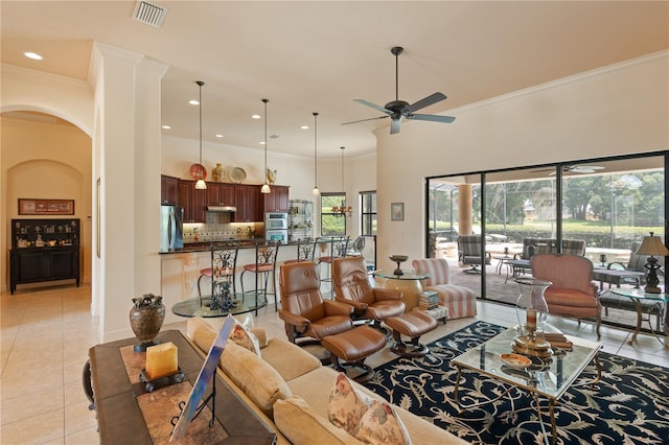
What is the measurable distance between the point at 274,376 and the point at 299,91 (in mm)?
4654

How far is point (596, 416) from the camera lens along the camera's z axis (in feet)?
7.95

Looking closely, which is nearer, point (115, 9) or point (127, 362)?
point (127, 362)

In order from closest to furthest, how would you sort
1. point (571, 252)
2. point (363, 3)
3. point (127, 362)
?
point (127, 362), point (363, 3), point (571, 252)

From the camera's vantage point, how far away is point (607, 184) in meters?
4.57

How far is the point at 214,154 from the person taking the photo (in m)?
8.60

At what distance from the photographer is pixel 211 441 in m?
1.08

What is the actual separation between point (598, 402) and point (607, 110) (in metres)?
3.85

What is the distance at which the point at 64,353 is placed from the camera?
3529mm

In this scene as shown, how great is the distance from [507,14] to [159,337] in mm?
4225

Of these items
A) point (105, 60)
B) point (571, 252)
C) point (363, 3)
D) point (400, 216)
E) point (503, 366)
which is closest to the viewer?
point (503, 366)

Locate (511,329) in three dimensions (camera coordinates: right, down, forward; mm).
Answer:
(1767, 1069, 3115)

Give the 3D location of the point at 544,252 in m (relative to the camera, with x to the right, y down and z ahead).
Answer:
(3.45, 0.49, 5.14)

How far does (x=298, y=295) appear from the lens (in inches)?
136

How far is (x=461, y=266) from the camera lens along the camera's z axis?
6.27 meters

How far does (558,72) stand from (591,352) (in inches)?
151

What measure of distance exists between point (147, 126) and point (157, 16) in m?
1.42

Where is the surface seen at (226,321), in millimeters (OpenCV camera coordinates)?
(-394, 360, 1138)

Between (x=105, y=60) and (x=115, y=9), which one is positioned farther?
(x=105, y=60)

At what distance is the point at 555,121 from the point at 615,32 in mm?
1438

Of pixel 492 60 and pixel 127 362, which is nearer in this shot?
pixel 127 362

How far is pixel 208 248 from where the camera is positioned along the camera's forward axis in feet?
16.2

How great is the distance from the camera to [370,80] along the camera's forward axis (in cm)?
471
